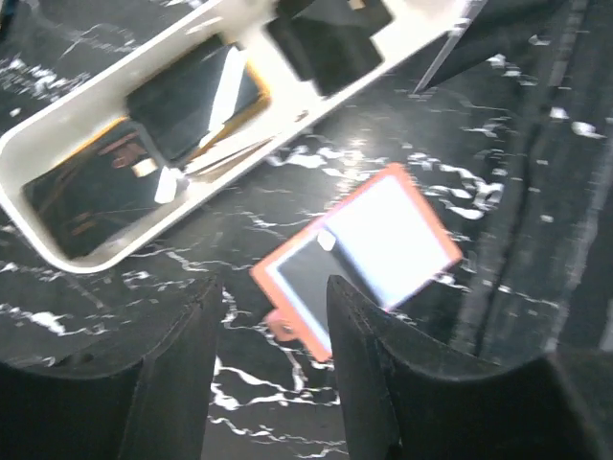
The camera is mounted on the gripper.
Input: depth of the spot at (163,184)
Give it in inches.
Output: 10.4 inches
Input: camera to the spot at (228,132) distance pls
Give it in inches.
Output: 12.3 inches
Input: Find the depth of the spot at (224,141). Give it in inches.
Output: 12.3 inches
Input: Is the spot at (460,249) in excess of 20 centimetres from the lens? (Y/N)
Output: Y
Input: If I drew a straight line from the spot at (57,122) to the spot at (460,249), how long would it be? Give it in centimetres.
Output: 33.7 centimetres
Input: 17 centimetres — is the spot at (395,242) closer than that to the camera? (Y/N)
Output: N
